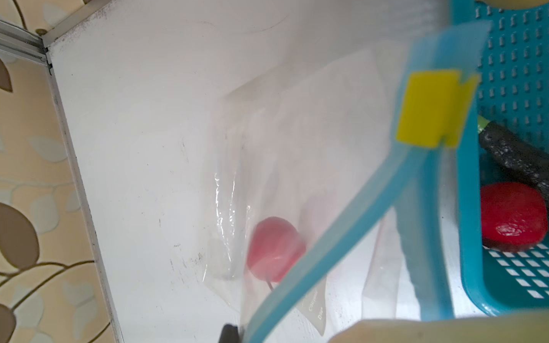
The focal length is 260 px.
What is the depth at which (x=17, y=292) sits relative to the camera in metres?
0.328

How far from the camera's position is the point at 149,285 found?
0.411 m

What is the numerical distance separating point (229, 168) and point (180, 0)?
240mm

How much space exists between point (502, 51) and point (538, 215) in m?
0.160

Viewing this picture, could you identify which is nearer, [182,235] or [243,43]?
[243,43]

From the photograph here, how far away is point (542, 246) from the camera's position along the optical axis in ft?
0.979

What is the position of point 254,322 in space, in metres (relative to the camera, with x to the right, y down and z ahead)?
(-0.007, 0.052, 0.090)

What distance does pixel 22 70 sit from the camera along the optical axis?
16.05 inches

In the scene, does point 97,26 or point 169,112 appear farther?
point 97,26

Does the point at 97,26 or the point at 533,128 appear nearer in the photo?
the point at 533,128

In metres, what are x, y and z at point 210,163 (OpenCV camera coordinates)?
(-0.097, -0.011, 0.374)

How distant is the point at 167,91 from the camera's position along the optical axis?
38.7 cm

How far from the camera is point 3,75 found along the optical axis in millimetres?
378

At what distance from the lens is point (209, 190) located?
14.81 inches

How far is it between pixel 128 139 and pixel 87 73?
141 millimetres

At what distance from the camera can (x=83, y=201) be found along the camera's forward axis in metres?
0.455

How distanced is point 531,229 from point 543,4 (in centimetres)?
20.4
